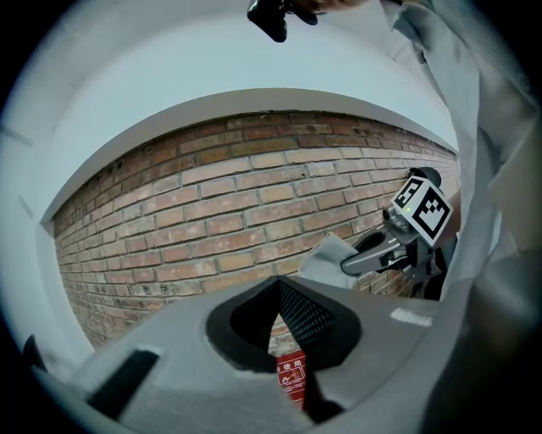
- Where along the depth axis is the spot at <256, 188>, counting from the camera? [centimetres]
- About 40.0 cm.
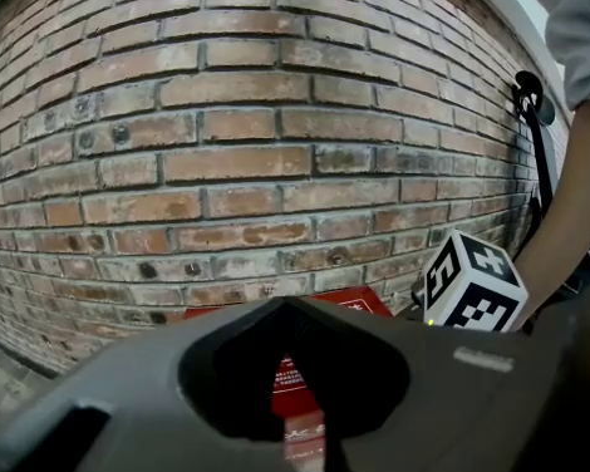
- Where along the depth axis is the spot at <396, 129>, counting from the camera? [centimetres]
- About 30.3 cm.
